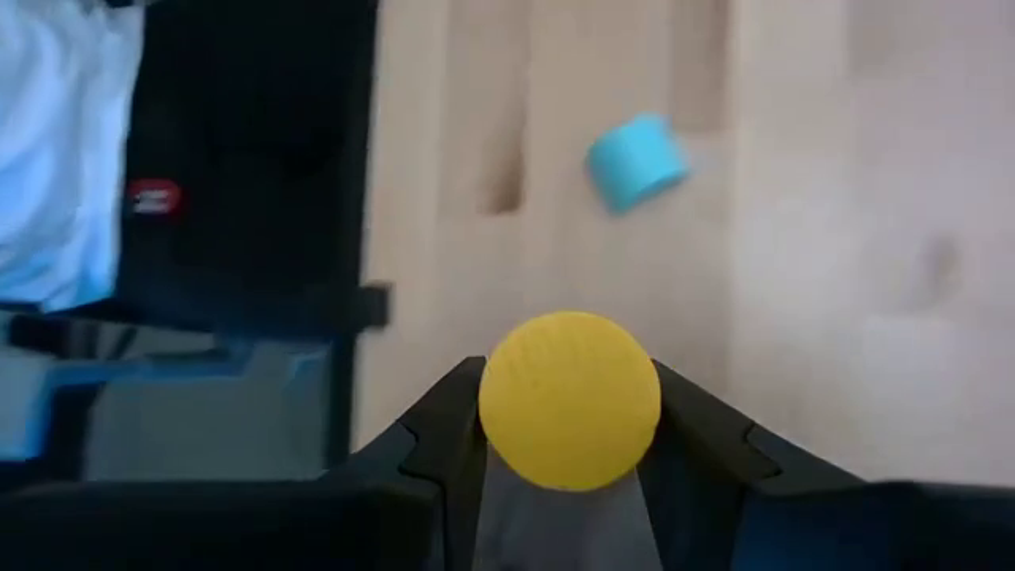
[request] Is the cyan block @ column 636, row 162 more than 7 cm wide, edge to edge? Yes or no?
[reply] No.
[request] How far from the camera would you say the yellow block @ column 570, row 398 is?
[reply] Close to 8.2 cm.
